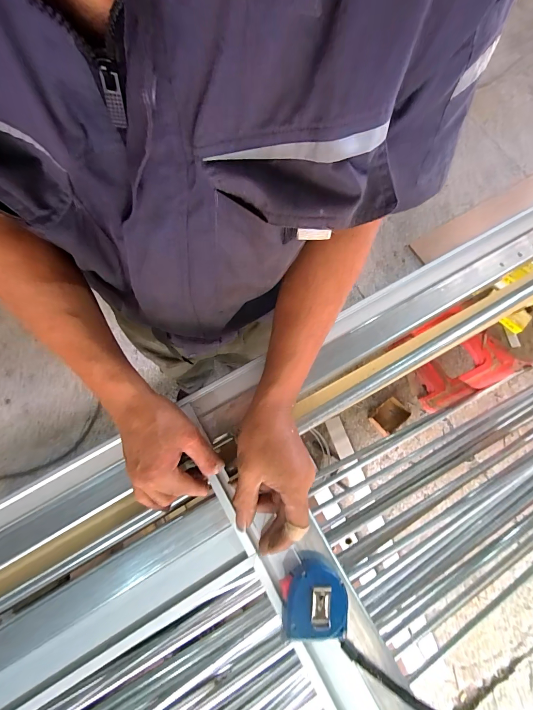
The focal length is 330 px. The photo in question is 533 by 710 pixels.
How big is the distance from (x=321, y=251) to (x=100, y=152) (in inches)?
8.46

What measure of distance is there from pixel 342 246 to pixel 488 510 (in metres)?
1.09

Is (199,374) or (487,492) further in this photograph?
(199,374)

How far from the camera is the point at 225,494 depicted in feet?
1.21

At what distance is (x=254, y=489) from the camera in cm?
33.1

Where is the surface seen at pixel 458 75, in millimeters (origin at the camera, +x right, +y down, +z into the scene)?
(132, -192, 224)

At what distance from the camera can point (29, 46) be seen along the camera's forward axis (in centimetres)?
16.4

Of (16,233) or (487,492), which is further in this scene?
(487,492)

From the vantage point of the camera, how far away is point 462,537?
0.99 m

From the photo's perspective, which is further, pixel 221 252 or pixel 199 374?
pixel 199 374

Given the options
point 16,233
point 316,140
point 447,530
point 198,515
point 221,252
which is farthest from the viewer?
point 447,530

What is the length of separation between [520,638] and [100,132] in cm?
183.7

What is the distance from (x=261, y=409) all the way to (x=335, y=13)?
0.29 metres

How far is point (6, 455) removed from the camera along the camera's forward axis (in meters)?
1.33

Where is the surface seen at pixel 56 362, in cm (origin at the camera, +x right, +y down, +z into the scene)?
(-93.8, 3.4, 145.3)

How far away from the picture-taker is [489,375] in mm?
1039

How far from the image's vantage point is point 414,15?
164mm

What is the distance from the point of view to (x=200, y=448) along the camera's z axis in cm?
34.6

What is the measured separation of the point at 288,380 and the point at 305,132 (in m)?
0.22

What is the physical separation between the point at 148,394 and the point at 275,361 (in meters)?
0.14

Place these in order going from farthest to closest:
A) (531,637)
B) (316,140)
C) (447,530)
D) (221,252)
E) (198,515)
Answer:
(531,637), (447,530), (198,515), (221,252), (316,140)

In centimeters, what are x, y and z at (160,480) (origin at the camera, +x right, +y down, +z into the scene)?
(-10.5, 12.4, 32.2)

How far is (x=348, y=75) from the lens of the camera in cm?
17.3
